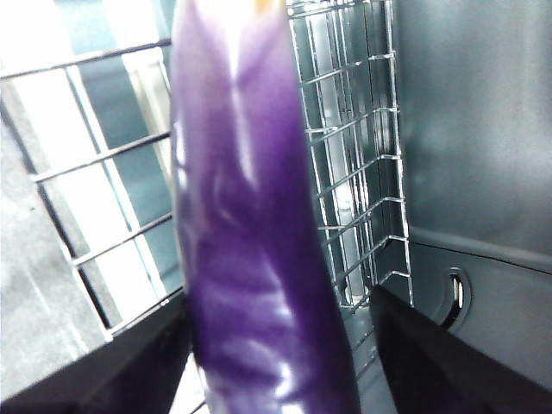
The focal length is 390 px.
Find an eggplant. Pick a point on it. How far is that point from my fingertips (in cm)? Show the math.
Where the fingertips would meet: pixel (285, 299), depth ≈ 12.3 cm
Eggplant: pixel (271, 345), depth ≈ 9.5 cm
Forward = object depth - fingertip depth = 9.5 - 12.3 = -2.8 cm
Right of the fingertips ≈ -0.4 cm
Down from the fingertips ≈ 0.5 cm
Straight-line distance = sqrt(forward^2 + right^2 + down^2) = sqrt((-2.8)^2 + (-0.4)^2 + 0.5^2) = 2.9 cm
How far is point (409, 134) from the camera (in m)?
0.265
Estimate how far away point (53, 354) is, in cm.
17.1
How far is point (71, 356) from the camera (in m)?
0.177
